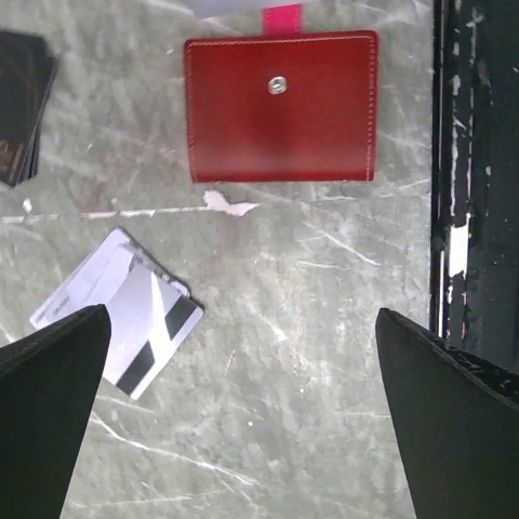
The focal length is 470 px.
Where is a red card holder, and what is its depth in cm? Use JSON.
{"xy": [282, 91], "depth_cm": 25.2}
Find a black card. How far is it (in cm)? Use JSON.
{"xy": [8, 60], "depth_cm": 28.0}
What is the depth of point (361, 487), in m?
0.322
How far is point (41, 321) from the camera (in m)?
0.324
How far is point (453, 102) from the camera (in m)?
0.256
